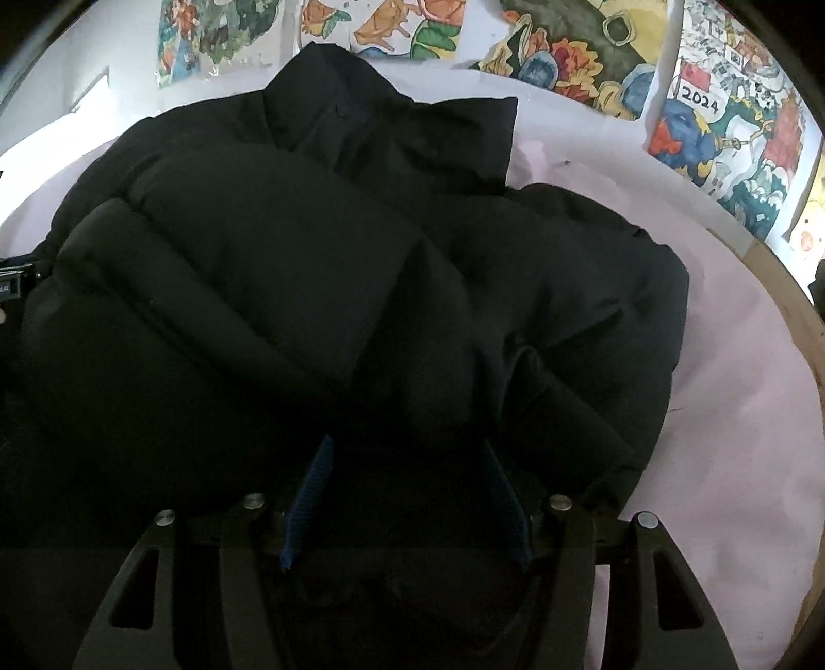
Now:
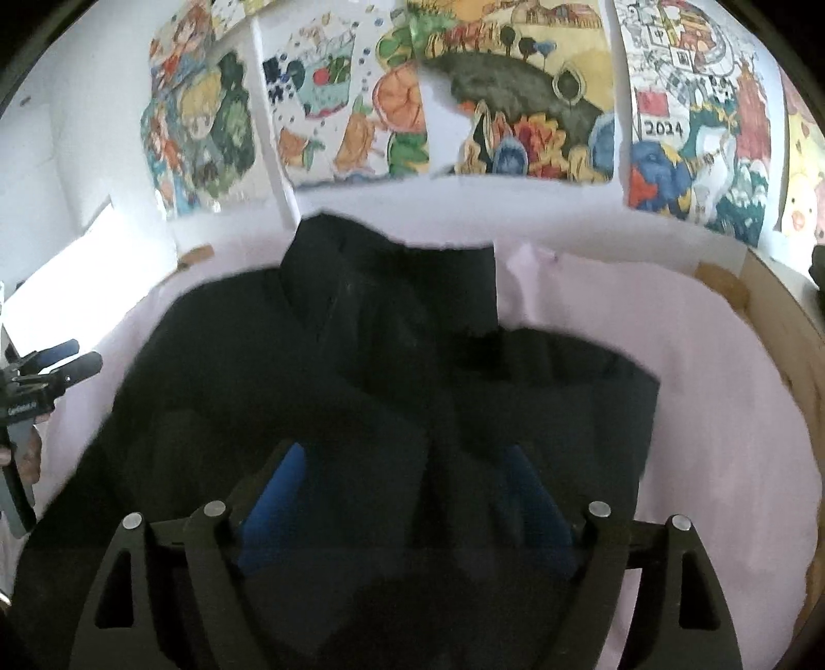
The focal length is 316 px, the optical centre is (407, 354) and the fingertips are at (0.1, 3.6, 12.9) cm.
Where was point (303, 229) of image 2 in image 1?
[301, 55]
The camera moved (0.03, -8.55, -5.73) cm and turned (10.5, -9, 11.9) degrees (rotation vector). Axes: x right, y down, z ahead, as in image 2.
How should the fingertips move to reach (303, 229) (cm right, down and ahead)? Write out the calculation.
Same point in image 1: (301, 55)
Lens distortion: too large to triangulate
Depth ≈ 24.8 cm
Right of the camera ≈ -9.1 cm
Down from the camera ≈ -10.8 cm
From the fingertips = (right, down, depth) - fingertips = (-9.1, -10.8, 24.8) - (0.1, 3.6, 12.9) = (-9.2, -14.4, 11.9) cm
Between the fingers? no
